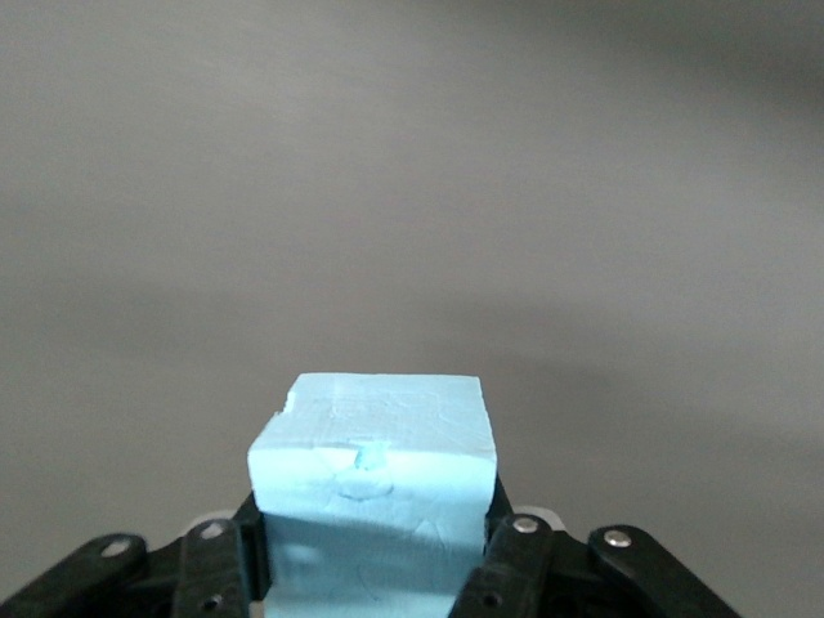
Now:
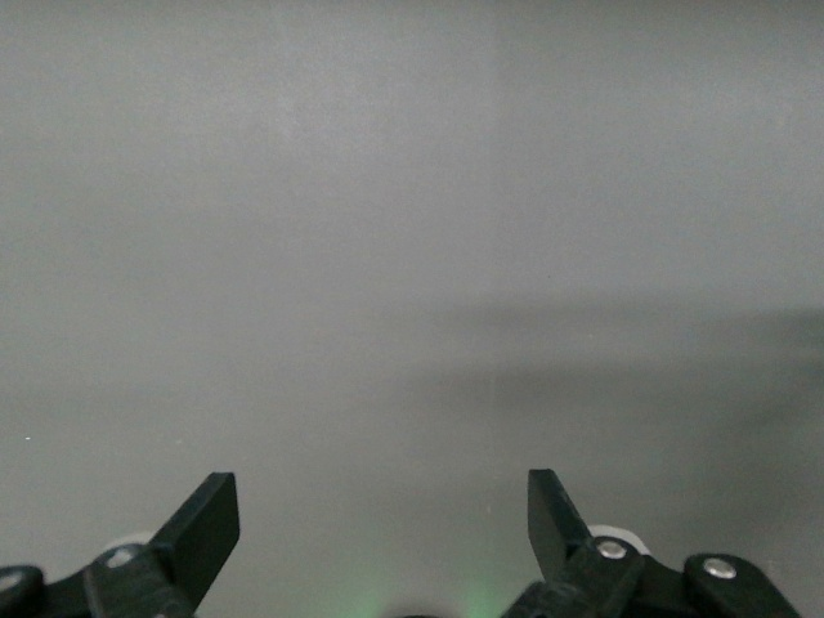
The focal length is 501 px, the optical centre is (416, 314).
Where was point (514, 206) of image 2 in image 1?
[248, 214]
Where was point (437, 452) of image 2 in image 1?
[130, 471]
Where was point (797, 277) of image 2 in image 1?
[558, 374]
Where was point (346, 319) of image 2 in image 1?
[37, 296]
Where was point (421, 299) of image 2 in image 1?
[128, 294]
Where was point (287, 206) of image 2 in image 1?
out of view
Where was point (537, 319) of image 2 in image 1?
[260, 350]
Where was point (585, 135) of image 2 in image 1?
[342, 152]
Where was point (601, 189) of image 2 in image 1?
[353, 220]
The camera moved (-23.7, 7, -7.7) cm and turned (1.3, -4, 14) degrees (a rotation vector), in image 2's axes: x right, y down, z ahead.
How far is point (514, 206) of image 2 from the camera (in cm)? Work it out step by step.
Same point in image 1: (248, 214)
Lens distortion: small
Without the rotation = (248, 214) rotated by (-1.3, 4, -14) degrees = (269, 266)
Disparity in x = 269 - 514 = -245 px
Pixels from centre = 269 - 416 = -147 px
Depth = (focal length · move right - pixels from centre · move ahead) / disparity = (501 · (-23.7) - (-147) · (-7.7)) / (-245) = (-11873.7 - 1131.9) / (-245) = -13005.6 / (-245) = 53.1 cm
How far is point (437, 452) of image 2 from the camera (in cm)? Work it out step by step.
Same point in image 1: (130, 471)
Lens distortion: small
Without the rotation = (130, 471) rotated by (-1.3, 4, -14) degrees = (218, 537)
Disparity in x = 218 - 437 = -219 px
Pixels from centre = 218 - 416 = -198 px
Depth = (focal length · move right - pixels from centre · move ahead) / disparity = (501 · (-23.7) - (-198) · (-7.7)) / (-219) = (-11873.7 - 1524.6) / (-219) = -13398.3 / (-219) = 61.2 cm
